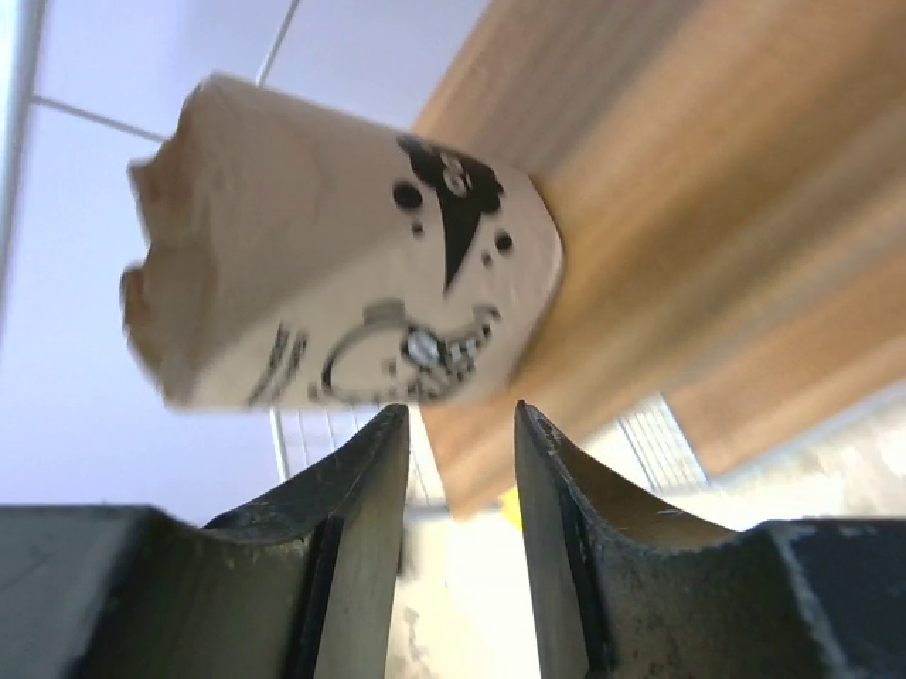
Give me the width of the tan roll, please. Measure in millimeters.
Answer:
122
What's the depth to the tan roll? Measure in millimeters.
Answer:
144
